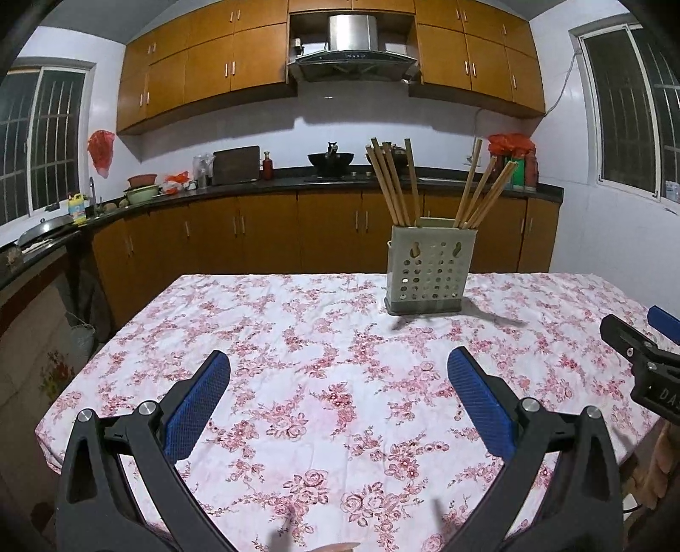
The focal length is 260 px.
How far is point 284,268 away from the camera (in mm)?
1658

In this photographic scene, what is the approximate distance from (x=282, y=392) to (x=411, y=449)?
0.147 meters

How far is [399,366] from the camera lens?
0.298 m

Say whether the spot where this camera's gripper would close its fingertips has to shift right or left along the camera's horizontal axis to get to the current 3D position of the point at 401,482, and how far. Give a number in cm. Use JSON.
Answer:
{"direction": "right", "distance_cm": 5.2}

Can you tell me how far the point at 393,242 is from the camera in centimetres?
36.8

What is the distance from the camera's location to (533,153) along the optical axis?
5.158ft

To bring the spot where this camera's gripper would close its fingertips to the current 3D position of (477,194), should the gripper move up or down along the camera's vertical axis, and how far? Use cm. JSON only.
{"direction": "up", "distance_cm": 14.7}

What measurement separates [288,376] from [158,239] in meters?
1.860

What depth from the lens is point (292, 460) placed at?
184 millimetres

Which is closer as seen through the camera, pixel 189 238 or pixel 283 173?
pixel 189 238

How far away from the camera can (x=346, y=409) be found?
24.1 centimetres

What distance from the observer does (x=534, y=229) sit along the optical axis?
1497mm

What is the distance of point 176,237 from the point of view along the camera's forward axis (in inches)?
62.38

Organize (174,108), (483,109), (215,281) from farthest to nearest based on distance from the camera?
1. (483,109)
2. (174,108)
3. (215,281)

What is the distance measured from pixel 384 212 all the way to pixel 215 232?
1087 mm

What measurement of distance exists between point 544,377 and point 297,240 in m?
1.481

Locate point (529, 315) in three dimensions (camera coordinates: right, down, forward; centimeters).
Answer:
(34.4, 7.2, 38.1)

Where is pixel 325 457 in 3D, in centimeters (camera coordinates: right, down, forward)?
(-1.2, 15.9, 18.9)

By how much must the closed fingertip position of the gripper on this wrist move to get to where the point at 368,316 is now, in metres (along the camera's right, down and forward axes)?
(0.046, 0.029, 0.275)

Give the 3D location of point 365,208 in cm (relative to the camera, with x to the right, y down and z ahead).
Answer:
(15.6, -39.6, 150.7)

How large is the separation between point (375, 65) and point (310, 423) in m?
1.932

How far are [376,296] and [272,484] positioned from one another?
14.10 inches

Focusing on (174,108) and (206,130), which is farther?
(206,130)

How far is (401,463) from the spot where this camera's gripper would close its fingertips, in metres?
0.147

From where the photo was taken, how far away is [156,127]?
1704mm

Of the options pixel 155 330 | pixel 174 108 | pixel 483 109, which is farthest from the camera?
pixel 483 109
